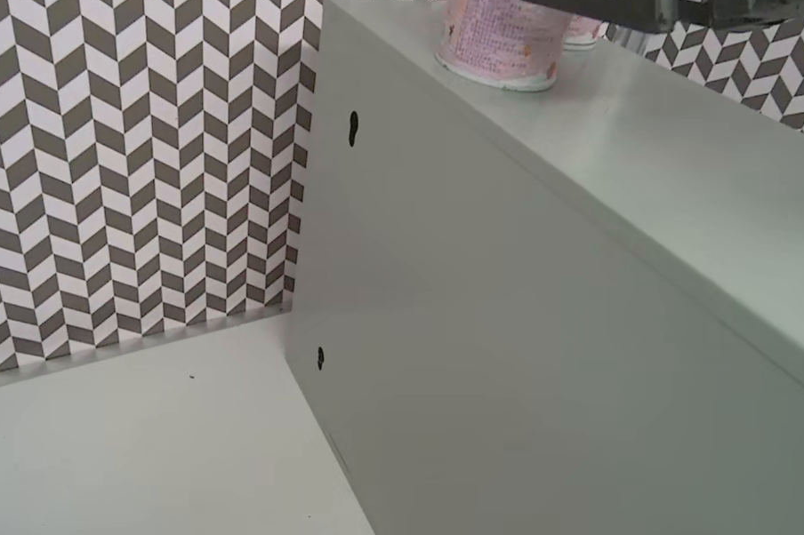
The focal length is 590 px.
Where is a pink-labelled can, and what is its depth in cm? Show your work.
Position in the image: (503, 37)
Edges: (447, 0), (568, 23)
Apparent size = √((568 − 447)² + (23 − 0)²) = 123 px
True size ≈ 6.7 cm
Depth = focal length × true size / apparent size = 590 × 6.7 / 123 = 32.1 cm
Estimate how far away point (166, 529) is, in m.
0.486
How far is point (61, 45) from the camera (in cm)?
48.8
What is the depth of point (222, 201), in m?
0.639
